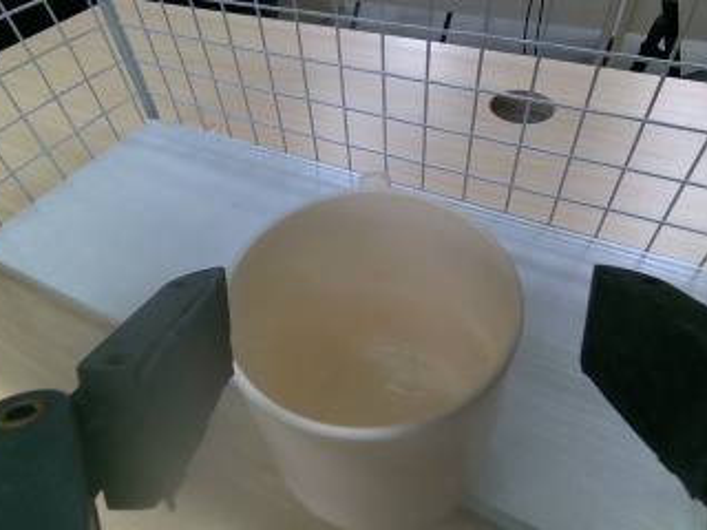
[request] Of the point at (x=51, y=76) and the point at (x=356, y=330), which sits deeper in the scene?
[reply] The point at (x=51, y=76).
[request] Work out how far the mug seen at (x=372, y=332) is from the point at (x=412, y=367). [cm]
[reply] 2.4 centimeters.
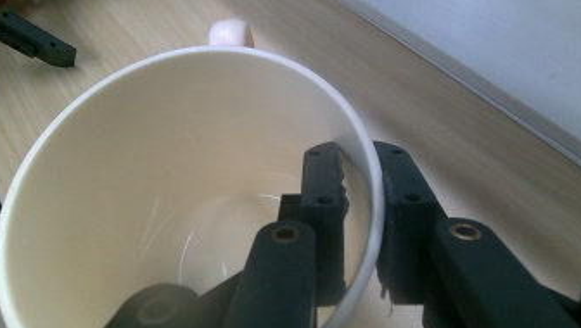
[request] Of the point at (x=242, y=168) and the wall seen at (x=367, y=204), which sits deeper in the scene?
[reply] The point at (x=242, y=168).
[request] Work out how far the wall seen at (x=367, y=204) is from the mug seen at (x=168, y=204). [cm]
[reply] 10.7 centimeters.
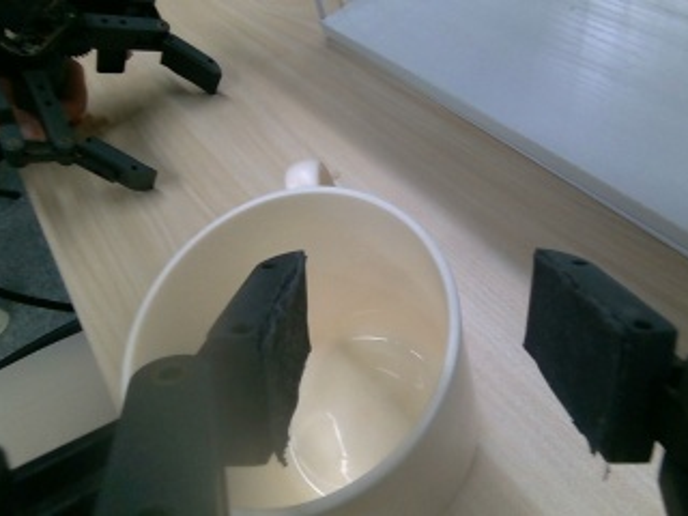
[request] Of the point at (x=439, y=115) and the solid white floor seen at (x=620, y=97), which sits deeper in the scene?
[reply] The point at (x=439, y=115).
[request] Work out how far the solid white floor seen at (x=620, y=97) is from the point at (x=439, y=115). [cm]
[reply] 9.4 centimeters.
